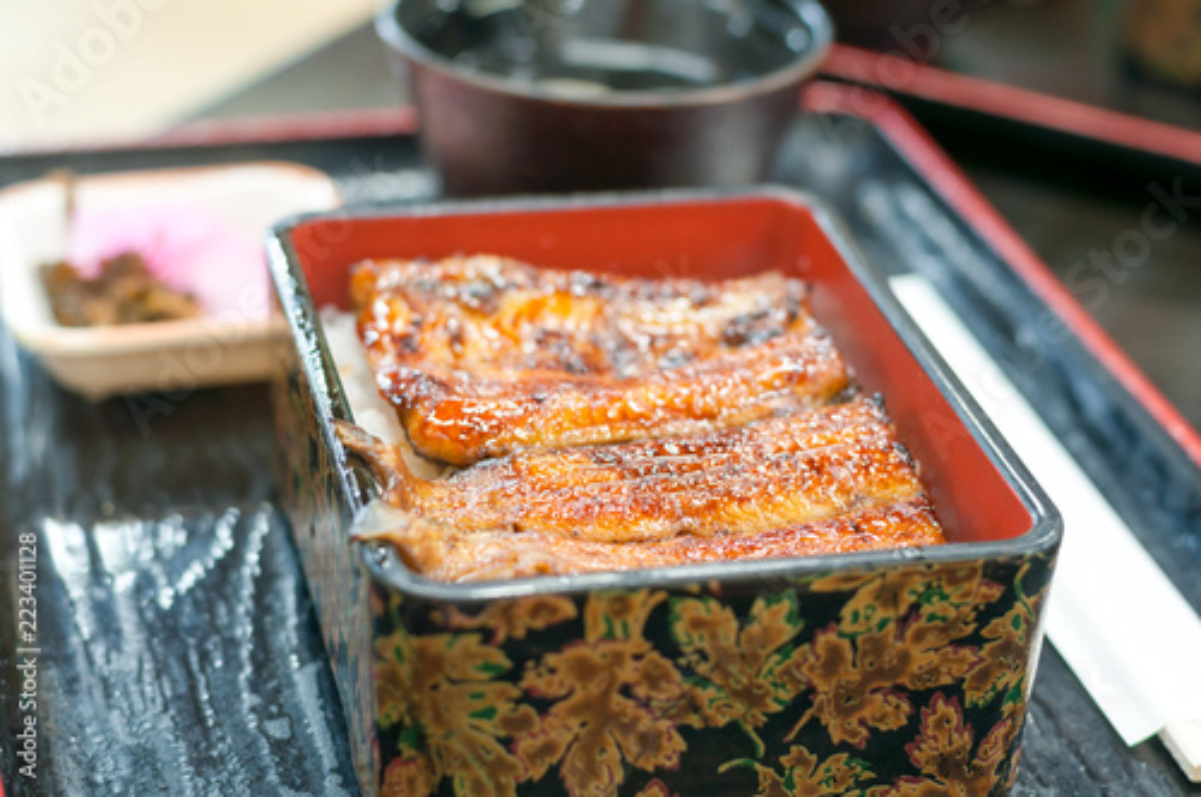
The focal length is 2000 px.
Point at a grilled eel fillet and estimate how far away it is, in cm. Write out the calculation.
Pixel: (666, 495)
Endpoints: (392, 505), (916, 476)
Span in pixels = √((916 − 392)² + (505 − 476)²) = 525 px
Real span ≈ 11.5 cm
Distance = focal length × real span / span in pixels = 2000 × 11.5 / 525 = 43.8 cm
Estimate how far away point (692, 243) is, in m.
0.533
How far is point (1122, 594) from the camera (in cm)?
49.7
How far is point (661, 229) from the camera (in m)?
0.529
